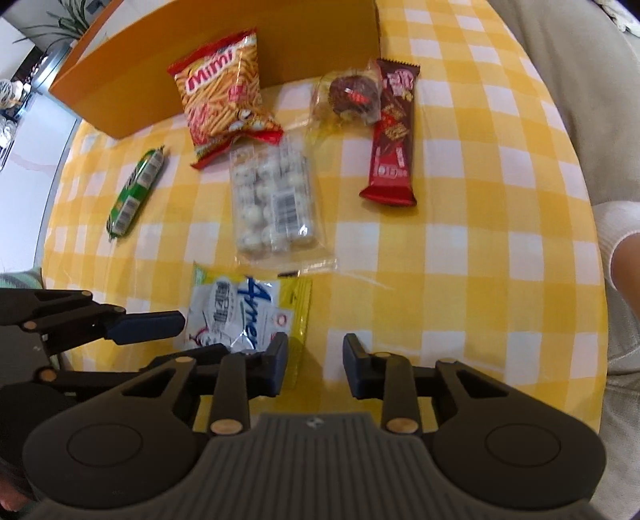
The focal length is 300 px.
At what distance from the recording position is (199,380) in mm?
85

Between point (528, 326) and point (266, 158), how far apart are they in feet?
0.662

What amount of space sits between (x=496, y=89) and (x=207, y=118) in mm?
227

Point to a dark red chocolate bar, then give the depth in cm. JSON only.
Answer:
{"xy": [392, 132], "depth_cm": 17.4}

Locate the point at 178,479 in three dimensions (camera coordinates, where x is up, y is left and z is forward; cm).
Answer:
(-3.7, 2.4, 3.9)

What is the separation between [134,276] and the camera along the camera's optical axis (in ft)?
0.717

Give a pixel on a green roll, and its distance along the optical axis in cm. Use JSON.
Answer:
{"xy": [136, 192], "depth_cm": 21.6}

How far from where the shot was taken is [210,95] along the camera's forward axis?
0.179 meters

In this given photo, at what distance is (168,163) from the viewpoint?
233mm

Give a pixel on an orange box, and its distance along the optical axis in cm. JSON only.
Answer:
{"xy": [317, 37], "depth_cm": 17.3}

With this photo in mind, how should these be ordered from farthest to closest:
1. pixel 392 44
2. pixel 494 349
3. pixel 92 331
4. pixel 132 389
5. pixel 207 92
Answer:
pixel 392 44 > pixel 207 92 > pixel 494 349 > pixel 92 331 > pixel 132 389

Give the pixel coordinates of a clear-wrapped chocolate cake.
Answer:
[352,96]

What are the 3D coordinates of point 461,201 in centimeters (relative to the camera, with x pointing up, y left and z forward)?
(4.3, -9.2, 17.2)

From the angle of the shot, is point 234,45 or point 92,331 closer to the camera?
point 92,331

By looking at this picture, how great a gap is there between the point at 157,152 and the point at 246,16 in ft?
0.443

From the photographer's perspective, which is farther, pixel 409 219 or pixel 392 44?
pixel 392 44

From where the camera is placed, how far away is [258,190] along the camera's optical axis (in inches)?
7.43

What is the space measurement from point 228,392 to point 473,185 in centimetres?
18.3

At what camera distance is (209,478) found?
40mm

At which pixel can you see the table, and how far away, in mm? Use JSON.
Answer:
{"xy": [460, 248], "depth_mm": 167}

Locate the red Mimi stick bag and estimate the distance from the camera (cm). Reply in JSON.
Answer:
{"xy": [224, 96], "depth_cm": 17.4}

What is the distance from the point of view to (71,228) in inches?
10.06

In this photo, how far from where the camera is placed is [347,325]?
6.88 inches
